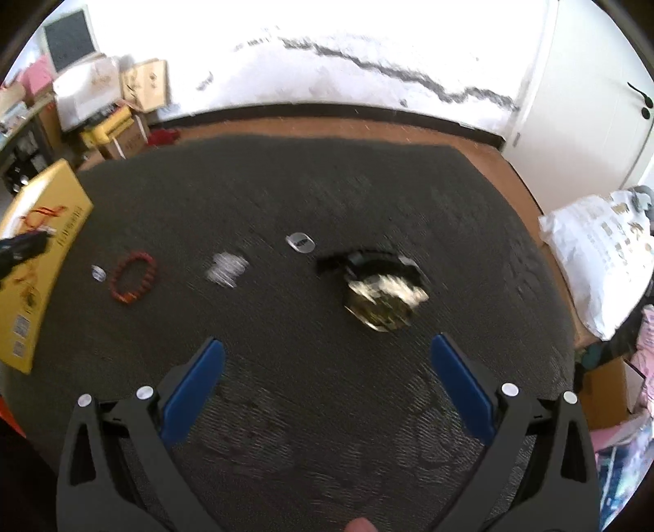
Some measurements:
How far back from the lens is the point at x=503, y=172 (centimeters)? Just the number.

115.8

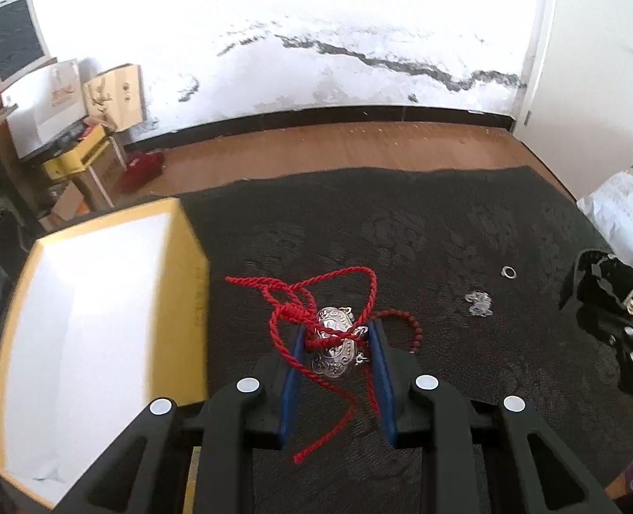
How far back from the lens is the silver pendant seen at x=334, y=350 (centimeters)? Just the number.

11.5

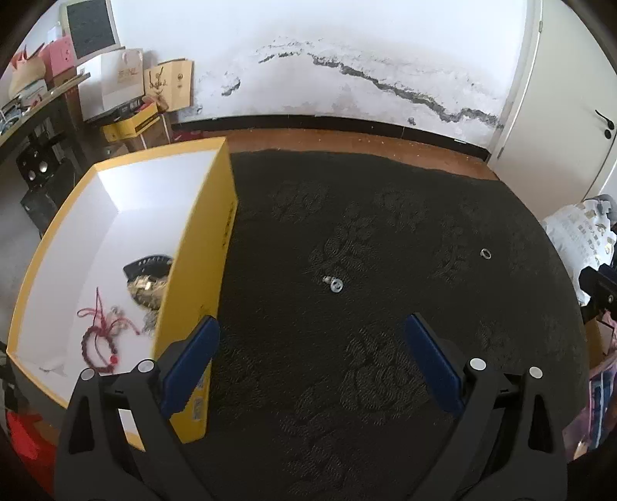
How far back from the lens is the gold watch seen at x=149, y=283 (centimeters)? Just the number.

19.5

